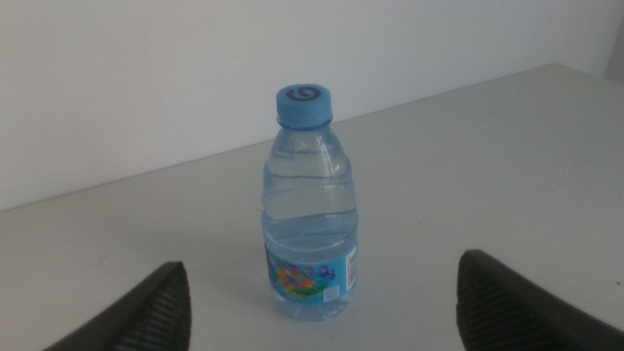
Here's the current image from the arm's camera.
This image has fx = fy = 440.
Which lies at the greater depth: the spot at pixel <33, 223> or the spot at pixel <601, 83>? The spot at pixel <601, 83>
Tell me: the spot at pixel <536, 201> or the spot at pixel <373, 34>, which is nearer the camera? The spot at pixel <536, 201>
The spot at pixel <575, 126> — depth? Around 55.5 centimeters
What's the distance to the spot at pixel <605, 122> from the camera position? Around 56.5 centimeters
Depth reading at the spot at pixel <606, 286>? Around 33.3 centimeters
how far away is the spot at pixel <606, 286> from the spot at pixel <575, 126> Around 28.7 centimeters
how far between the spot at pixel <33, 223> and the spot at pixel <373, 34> Around 41.0 centimeters
